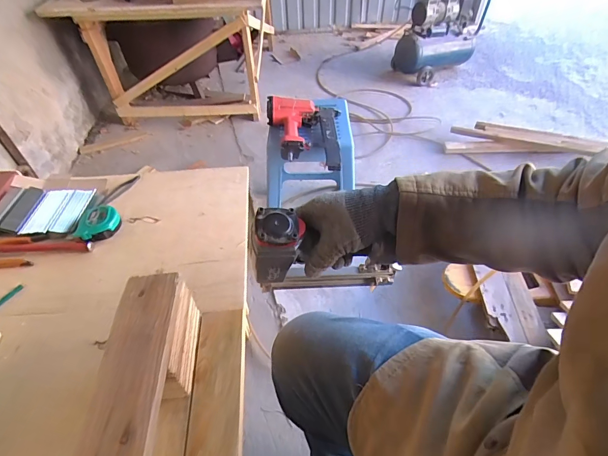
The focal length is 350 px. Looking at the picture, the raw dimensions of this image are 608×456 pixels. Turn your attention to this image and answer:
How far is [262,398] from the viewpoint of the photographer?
969 millimetres

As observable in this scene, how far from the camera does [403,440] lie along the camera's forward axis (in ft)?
1.387

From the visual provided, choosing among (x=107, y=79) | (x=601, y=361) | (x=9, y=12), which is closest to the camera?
(x=601, y=361)

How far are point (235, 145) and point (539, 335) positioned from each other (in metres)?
1.463

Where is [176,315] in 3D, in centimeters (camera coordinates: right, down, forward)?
(-15.2, 10.4, 41.8)

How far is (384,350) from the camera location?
0.515m

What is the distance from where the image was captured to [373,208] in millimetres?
406

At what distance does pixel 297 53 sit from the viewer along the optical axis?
222.0 cm

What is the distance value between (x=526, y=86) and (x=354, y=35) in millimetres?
1053

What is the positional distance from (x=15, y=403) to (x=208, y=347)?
24.9cm

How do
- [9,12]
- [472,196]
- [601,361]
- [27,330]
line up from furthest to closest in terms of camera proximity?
[9,12] → [27,330] → [472,196] → [601,361]

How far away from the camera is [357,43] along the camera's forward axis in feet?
7.204

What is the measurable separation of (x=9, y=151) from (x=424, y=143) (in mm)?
1705

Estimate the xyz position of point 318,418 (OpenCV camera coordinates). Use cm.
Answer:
(2.3, 30.8, 57.0)

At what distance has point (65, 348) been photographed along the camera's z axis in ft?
1.669

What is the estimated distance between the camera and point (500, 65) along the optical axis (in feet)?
6.968

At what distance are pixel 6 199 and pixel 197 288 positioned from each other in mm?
456

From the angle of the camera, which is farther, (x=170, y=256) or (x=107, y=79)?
(x=107, y=79)

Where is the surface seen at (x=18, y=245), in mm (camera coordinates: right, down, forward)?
(-501, 30, 617)

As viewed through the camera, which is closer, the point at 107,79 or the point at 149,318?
the point at 149,318

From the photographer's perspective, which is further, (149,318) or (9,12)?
(9,12)

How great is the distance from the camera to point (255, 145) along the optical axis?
5.657 feet

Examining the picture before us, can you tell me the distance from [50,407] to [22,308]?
0.607ft
